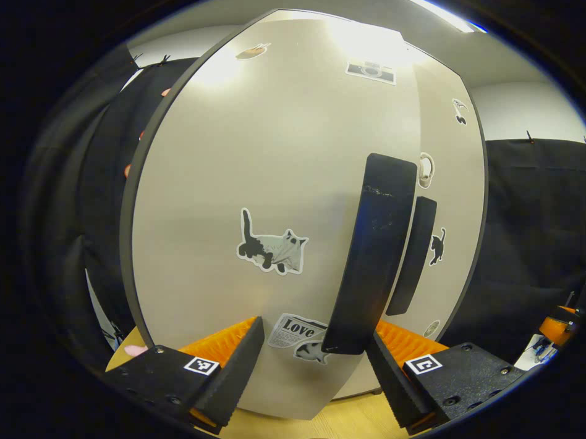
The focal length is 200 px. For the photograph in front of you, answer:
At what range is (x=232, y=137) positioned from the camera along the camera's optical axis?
0.14 meters

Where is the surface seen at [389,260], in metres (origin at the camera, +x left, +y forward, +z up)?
(-0.055, 0.102, -0.027)

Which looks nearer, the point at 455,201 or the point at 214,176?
the point at 214,176

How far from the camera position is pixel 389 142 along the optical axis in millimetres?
146

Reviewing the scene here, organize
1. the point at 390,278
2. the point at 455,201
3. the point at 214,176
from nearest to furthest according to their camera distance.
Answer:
the point at 390,278
the point at 214,176
the point at 455,201

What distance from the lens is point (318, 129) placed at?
0.14 m

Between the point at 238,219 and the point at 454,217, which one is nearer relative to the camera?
the point at 238,219

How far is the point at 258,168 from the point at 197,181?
0.159 ft

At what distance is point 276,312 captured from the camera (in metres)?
0.15

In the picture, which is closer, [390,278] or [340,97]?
[390,278]

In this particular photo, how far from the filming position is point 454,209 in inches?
6.61

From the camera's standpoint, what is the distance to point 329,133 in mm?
142

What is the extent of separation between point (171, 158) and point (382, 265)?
0.579ft

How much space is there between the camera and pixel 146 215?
0.435 feet

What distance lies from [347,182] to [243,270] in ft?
0.36

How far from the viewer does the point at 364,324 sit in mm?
105

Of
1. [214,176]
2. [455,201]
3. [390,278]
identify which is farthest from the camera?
[455,201]

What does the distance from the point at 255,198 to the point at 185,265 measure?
0.273 ft

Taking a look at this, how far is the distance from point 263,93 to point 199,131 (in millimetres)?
63

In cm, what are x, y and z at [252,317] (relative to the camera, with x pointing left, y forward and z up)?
(3.6, 14.5, -9.2)

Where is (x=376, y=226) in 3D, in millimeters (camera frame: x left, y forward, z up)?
(-46, 102, -5)

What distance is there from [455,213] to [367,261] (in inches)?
6.27

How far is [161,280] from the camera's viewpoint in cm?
13.7
